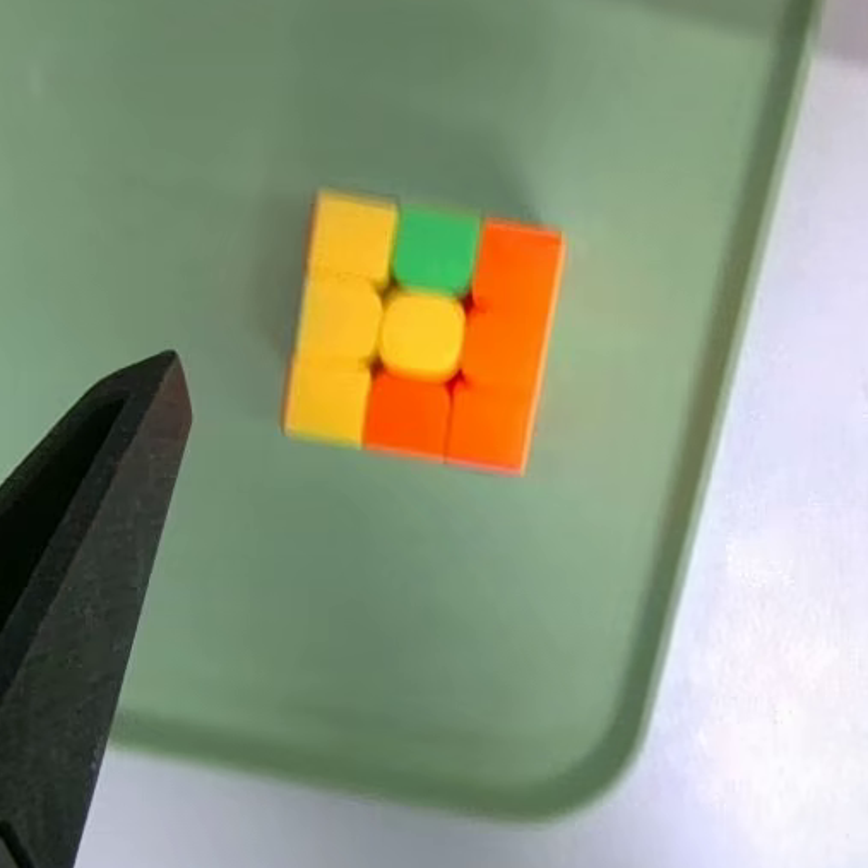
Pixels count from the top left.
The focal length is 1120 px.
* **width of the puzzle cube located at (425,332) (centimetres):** 6
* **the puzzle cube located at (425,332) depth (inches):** 10
